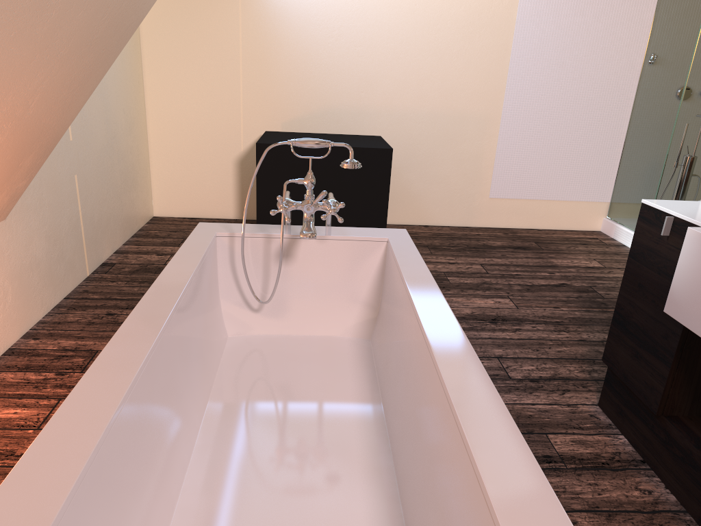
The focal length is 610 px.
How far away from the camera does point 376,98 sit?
4846 millimetres

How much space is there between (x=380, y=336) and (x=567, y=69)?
12.1ft

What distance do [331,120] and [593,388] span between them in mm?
3131

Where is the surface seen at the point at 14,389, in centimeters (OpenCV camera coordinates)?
(-131, 40, 237)

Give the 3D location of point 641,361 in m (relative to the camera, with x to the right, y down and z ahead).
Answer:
(1.01, 0.26, 2.11)

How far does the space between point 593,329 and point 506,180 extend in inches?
87.6

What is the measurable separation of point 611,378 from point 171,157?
151 inches

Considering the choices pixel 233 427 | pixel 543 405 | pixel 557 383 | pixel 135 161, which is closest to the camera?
pixel 233 427

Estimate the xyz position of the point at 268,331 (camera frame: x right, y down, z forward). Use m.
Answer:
(-0.31, 0.17, 2.25)

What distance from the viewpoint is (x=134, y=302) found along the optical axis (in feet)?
10.7

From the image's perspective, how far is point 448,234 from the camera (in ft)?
16.3

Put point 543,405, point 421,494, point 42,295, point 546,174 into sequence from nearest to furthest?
point 421,494 < point 543,405 < point 42,295 < point 546,174

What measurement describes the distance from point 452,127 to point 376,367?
3391 mm

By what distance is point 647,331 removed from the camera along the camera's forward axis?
2.08m

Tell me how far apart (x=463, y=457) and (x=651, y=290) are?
52.7 inches

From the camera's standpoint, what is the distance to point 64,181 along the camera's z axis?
3.24 metres

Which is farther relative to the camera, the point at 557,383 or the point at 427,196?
the point at 427,196

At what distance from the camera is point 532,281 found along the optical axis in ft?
12.9

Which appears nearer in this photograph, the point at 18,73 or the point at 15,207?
the point at 18,73

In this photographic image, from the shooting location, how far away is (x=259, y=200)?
3.97 metres

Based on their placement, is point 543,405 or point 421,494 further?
point 543,405

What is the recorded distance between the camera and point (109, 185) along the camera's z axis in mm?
3959

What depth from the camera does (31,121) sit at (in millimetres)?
2059
